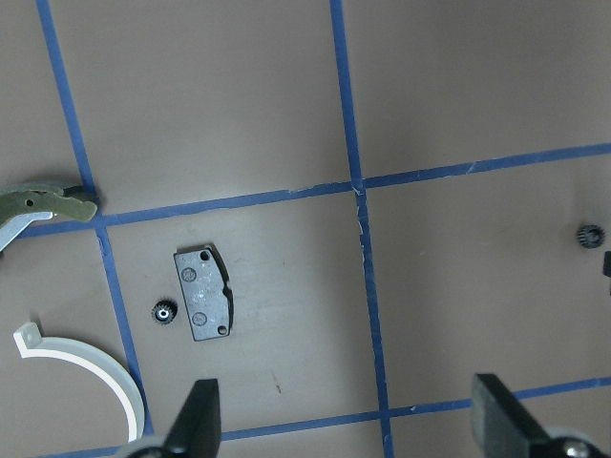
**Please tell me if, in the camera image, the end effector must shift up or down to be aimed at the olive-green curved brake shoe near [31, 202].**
up

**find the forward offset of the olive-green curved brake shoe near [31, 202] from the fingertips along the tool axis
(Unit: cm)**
23.0 centimetres

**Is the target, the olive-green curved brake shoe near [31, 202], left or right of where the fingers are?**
left

